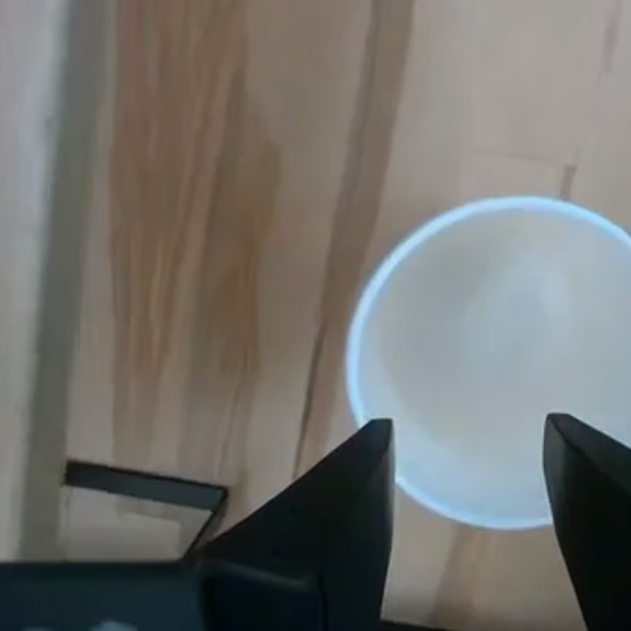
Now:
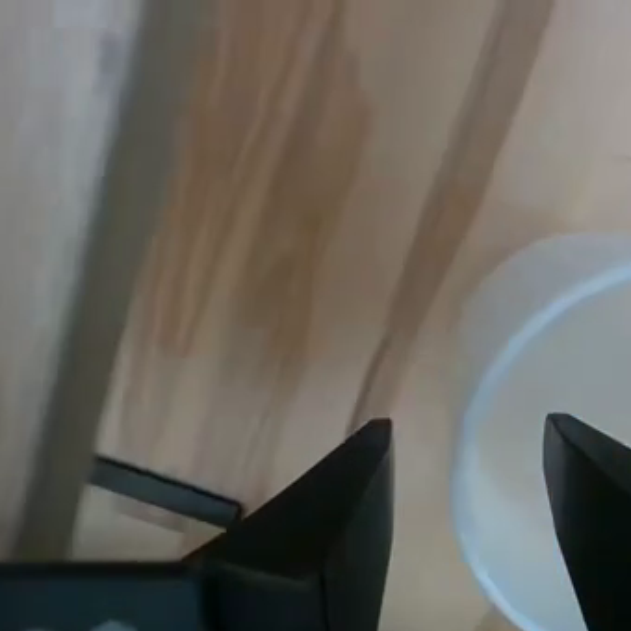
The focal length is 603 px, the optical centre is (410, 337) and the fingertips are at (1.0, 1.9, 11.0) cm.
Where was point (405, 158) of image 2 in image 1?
[313, 176]
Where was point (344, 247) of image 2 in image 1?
[276, 258]
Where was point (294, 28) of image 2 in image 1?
[206, 87]
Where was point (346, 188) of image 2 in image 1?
[269, 208]
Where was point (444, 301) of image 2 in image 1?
[364, 289]
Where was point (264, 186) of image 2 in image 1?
[203, 219]
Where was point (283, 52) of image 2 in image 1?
[200, 107]
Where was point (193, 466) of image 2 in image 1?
[179, 461]
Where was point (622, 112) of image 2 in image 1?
[480, 112]
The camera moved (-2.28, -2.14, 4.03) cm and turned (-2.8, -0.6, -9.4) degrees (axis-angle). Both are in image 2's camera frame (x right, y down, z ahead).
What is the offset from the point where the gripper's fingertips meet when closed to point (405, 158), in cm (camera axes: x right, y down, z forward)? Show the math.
In image 1: (313, 176)
Lens distortion: small
Corrected for the turn = (313, 176) rotated by (2.8, 0.6, 9.4) degrees = (348, 131)
Shift in x = 348 - 405 = -57 px
Pixels from centre = 348 - 410 = -62 px
Depth = (focal length * move right - pixels from centre * move ahead) / shift = (603 * (-2.28) - (-62) * 4.03) / (-57) = (-1374.84 - (-249.86)) / (-57) = -1124.98 / (-57) = 19.7 cm
Right of the camera = (x - centre x) * depth / focal length = (405 - 410) * 19.7 / 603 = -0.2 cm
Down from the camera = (y - centre y) * depth / focal length = (158 - 337) * 19.7 / 603 = -5.8 cm
Offset = (right, down, depth) - fingertips = (-0.2, -5.8, 19.7) - (1.0, 1.9, 11.0) = (-1.2, -7.7, 8.7) cm
Would the fingertips close on that exact spot? no
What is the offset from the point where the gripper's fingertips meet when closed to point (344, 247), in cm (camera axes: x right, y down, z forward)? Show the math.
In image 1: (276, 258)
Lens distortion: small
Corrected for the turn = (276, 258) rotated by (2.8, 0.6, 9.4) degrees = (299, 208)
Shift in x = 299 - 344 = -45 px
Pixels from centre = 299 - 410 = -111 px
Depth = (focal length * move right - pixels from centre * move ahead) / shift = (603 * (-2.28) - (-111) * 4.03) / (-45) = (-1374.84 - (-447.33)) / (-45) = -927.51 / (-45) = 20.6 cm
Right of the camera = (x - centre x) * depth / focal length = (344 - 410) * 20.6 / 603 = -2.3 cm
Down from the camera = (y - centre y) * depth / focal length = (247 - 337) * 20.6 / 603 = -3.1 cm
Offset = (right, down, depth) - fingertips = (-2.3, -3.1, 20.6) - (1.0, 1.9, 11.0) = (-3.3, -5.0, 9.6) cm
Would the fingertips close on that exact spot? no
